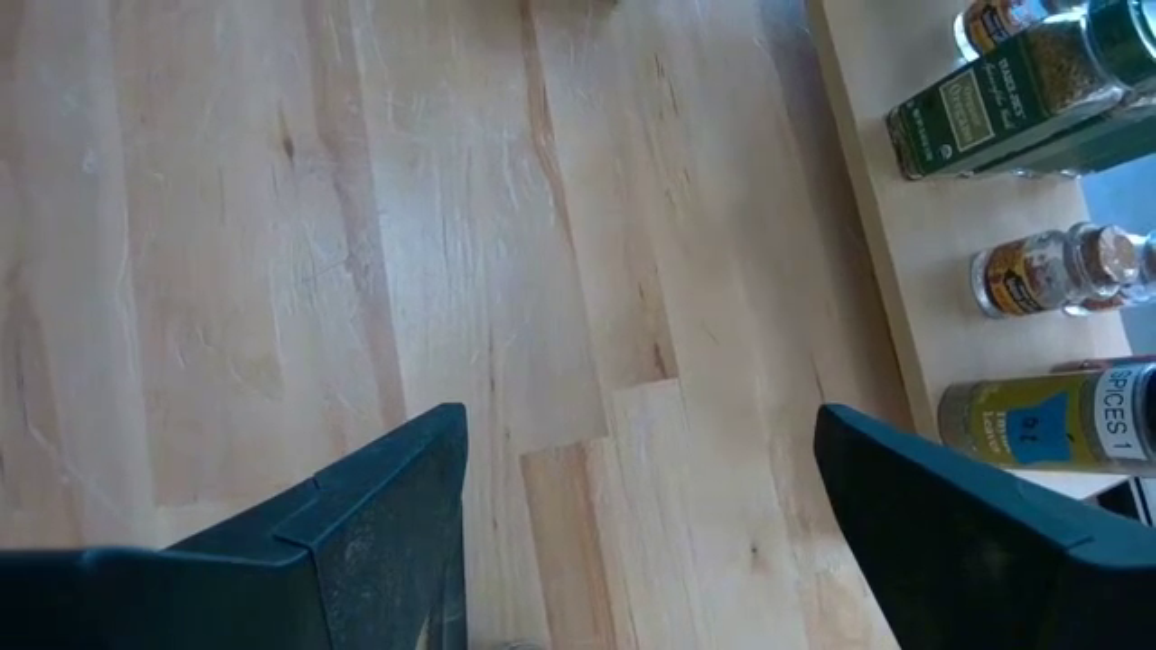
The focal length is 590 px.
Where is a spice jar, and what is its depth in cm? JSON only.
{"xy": [1053, 269], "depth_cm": 29.0}
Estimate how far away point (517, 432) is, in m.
0.253
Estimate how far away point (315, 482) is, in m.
0.073
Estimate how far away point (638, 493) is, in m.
0.270
